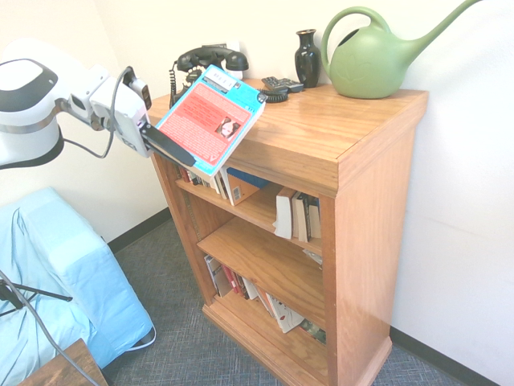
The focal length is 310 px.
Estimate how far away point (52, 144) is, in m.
0.56
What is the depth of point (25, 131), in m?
0.49
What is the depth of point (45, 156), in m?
0.56
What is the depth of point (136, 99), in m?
0.47
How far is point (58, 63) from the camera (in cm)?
51.6
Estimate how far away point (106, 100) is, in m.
0.46
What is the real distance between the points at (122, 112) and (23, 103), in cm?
14.3
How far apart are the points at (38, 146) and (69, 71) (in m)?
0.14
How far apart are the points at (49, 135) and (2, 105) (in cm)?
8.9
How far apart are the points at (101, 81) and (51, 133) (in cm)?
15.0
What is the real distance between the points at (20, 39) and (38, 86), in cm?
12.2
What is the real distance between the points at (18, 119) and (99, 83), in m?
0.13
